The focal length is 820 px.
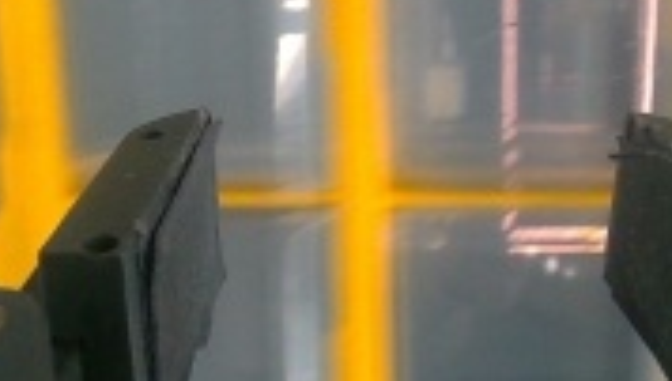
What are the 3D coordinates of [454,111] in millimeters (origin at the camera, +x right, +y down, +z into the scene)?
(33, -22, 226)

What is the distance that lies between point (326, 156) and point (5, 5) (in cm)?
10.1

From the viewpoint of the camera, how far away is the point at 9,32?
0.23 meters

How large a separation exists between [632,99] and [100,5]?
153 mm

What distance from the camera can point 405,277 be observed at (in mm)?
235

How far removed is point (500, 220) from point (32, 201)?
134mm

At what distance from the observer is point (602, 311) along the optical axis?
23.0cm

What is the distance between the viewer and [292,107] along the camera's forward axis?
0.22m

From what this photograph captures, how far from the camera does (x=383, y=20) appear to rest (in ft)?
0.73

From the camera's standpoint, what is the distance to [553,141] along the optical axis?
0.737 feet

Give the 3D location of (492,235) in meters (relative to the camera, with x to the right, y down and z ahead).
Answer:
(0.044, 0.012, 0.230)

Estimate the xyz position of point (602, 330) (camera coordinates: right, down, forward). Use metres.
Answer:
(0.075, 0.039, 0.232)

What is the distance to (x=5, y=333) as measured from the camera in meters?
0.07

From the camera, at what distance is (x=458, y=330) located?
237 mm

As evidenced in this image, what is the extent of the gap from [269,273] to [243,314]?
1.7 centimetres

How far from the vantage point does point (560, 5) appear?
221mm

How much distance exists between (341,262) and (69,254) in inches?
6.34
